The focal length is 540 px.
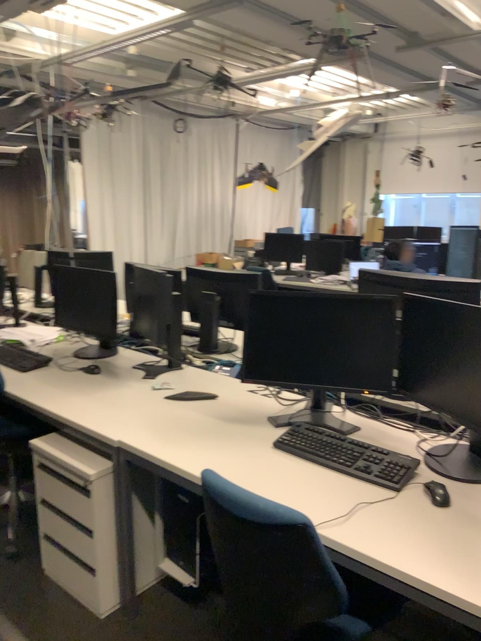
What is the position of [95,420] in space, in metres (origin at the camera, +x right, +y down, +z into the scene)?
(-0.56, 0.42, 2.08)

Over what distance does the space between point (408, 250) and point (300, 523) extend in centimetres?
407

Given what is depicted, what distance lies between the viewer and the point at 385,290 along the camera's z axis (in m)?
2.46

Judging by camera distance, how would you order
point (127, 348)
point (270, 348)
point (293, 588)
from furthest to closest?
point (127, 348)
point (270, 348)
point (293, 588)

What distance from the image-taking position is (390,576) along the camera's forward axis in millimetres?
1222

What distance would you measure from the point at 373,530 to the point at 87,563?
124cm

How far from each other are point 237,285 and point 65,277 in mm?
1031

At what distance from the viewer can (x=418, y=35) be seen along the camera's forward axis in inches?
156

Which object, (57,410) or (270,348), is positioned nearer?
(270,348)

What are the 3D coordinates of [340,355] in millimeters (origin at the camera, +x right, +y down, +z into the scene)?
(368, 153, 1946)

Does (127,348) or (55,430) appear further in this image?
(127,348)

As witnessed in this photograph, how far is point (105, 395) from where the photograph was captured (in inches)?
92.2

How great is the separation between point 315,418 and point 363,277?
2.90ft

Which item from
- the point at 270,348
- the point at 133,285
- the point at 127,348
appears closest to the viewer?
the point at 270,348

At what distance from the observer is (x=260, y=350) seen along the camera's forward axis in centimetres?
204

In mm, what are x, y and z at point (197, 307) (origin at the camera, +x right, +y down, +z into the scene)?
(-238, -31, 3061)

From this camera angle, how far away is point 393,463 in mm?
1646

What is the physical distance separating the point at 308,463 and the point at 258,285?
707 millimetres

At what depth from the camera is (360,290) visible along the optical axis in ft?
8.61

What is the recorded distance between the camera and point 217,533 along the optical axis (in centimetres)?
137

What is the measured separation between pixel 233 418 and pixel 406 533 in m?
0.88

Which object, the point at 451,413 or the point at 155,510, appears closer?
the point at 451,413

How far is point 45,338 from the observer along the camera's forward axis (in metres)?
3.16
